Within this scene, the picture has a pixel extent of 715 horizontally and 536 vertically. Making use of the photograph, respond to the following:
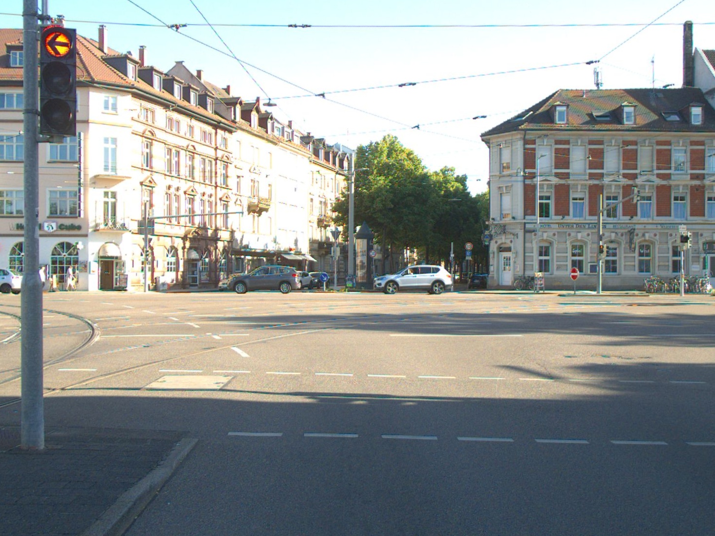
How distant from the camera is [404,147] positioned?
7000 centimetres

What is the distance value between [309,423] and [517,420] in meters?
2.10

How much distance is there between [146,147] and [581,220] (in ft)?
110

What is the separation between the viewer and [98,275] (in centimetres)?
5736

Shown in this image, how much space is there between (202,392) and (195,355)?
3.76 meters

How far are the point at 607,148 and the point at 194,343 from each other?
49.6 meters

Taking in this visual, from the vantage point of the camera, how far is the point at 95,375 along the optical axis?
10.4m

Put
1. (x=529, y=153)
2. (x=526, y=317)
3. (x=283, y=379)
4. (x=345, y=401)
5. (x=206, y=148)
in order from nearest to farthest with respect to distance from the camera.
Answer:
(x=345, y=401)
(x=283, y=379)
(x=526, y=317)
(x=529, y=153)
(x=206, y=148)

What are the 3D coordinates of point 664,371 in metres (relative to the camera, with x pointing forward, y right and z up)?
(11.68, 4.55, -1.46)

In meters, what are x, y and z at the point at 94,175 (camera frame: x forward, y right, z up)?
(57.08, -19.06, 6.40)

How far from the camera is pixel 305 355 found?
42.2ft

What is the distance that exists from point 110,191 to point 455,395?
52.6 metres

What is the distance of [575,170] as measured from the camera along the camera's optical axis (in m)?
58.1

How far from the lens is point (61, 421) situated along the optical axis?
7.21 metres

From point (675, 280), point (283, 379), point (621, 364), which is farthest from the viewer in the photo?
point (675, 280)

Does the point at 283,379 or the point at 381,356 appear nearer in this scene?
the point at 283,379

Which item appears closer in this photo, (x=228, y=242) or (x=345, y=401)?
(x=345, y=401)

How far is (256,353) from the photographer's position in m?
12.9

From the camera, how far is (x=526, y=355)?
13.3 m

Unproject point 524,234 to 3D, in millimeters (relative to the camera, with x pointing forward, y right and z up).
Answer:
(57807, 12247, 2340)

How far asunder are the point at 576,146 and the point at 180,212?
32.6 m

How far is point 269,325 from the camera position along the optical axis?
18783mm

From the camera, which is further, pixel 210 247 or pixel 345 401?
pixel 210 247
